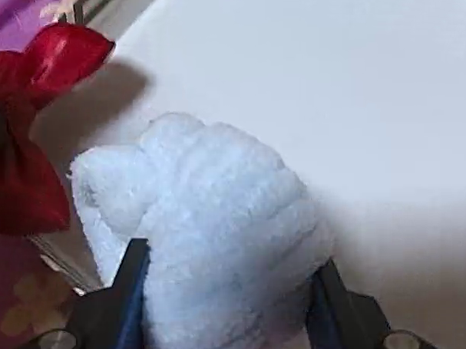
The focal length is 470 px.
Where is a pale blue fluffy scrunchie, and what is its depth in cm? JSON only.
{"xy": [236, 233], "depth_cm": 10.4}
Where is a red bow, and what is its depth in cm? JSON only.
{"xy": [11, 192], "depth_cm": 16.8}
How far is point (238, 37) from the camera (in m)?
0.236
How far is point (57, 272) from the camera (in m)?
0.191
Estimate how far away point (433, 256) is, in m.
0.152
